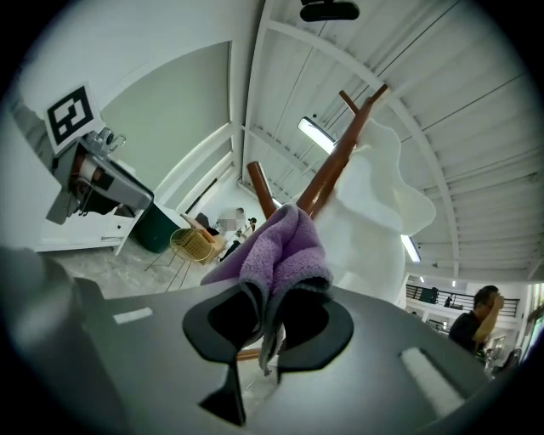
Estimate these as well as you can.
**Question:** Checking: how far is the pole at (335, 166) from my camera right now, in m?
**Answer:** Estimated at 0.182 m.

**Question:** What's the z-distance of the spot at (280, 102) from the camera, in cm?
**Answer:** It's roughly 157.8 cm from the lens.

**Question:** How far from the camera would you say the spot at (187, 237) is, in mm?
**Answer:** The depth is 2319 mm.

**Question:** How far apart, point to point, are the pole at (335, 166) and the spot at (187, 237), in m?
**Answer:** Close to 2.871 m.

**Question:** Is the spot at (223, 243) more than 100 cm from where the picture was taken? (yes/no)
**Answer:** yes

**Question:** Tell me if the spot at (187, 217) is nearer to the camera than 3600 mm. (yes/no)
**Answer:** yes

